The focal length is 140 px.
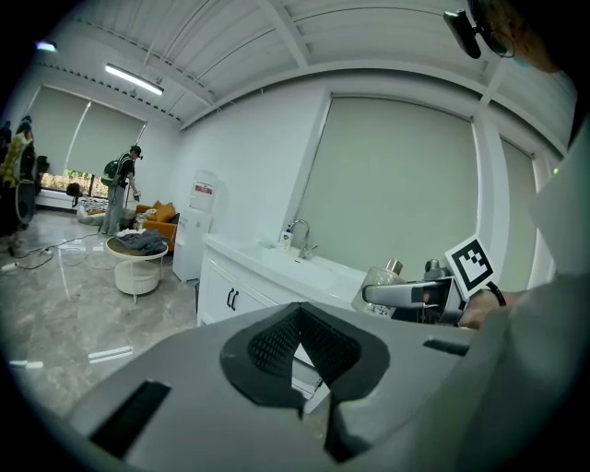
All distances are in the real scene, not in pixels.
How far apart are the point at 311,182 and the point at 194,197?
1.320 metres

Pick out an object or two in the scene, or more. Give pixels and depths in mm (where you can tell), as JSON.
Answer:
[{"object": "counter", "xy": [276, 265]}, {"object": "bottle", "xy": [379, 276], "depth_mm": 189}]

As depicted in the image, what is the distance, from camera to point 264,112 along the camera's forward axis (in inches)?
54.64

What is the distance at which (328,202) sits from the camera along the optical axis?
1.163m

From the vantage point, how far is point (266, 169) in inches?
49.76

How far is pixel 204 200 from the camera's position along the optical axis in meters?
1.439

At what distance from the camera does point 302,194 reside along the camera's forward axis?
4.132 ft

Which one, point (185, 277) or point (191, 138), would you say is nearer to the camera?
point (185, 277)

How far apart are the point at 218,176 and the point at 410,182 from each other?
2.083 meters

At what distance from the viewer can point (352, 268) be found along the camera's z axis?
1009 millimetres

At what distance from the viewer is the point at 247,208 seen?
1.328 metres

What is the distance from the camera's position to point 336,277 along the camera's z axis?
2.794ft

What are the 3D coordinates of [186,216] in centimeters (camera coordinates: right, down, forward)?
(-121.5, -21.2, 131.8)

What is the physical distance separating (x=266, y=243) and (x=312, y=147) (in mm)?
991

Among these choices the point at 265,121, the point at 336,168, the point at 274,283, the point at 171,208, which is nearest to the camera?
the point at 274,283

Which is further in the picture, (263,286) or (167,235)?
(167,235)

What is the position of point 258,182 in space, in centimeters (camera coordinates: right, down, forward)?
(-36.3, -51.2, 129.3)

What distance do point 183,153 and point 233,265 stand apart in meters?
3.442
